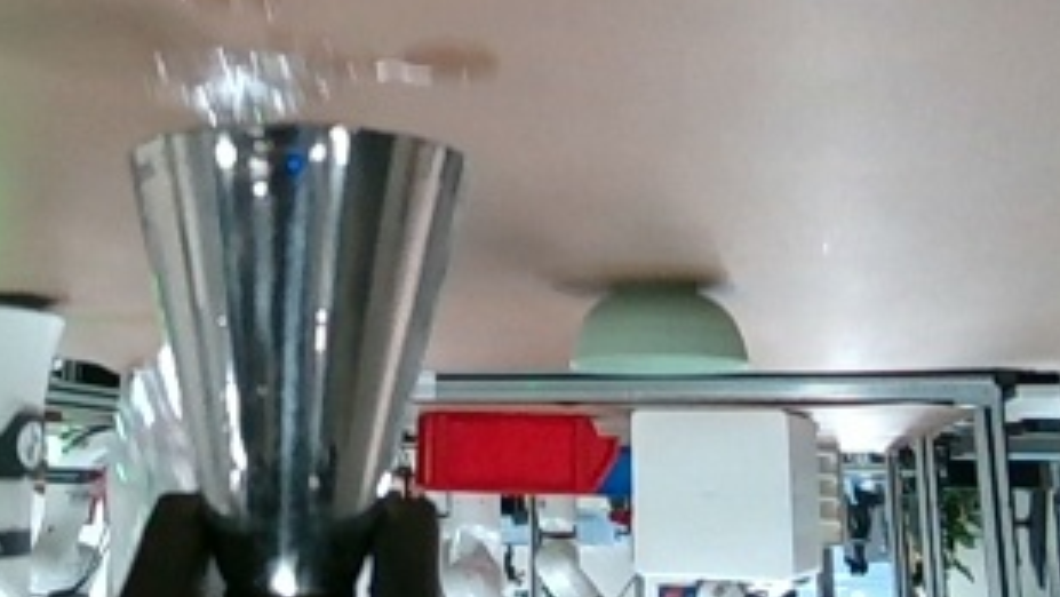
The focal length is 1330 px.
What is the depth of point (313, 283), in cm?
13.4
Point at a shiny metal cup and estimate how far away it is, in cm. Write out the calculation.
Location: (300, 235)
Opposite edges: (298, 128), (298, 595)
Apparent size = 595 − 128 = 467 px
Real size ≈ 4.8 cm
Distance from the camera = focal length × real size ÷ apparent size = 1330 × 4.8 ÷ 467 = 13.7 cm
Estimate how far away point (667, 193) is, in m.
0.683
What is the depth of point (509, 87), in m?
0.502
